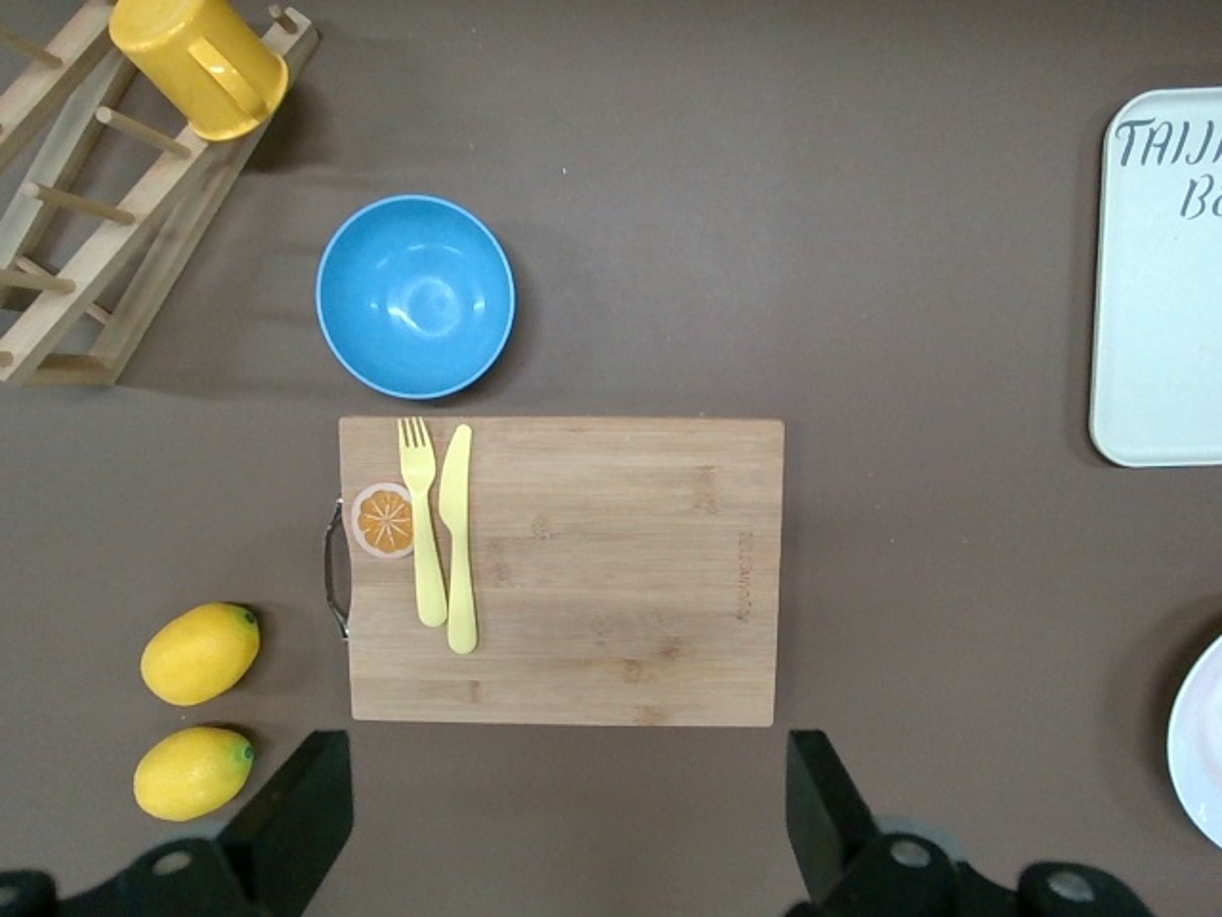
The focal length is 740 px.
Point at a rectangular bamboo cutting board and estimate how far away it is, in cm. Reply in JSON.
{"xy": [625, 533], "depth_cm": 55.2}
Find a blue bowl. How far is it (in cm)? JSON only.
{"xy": [413, 291], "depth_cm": 53.3}
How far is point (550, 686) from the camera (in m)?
0.570
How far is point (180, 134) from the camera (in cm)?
48.3
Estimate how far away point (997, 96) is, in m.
0.522
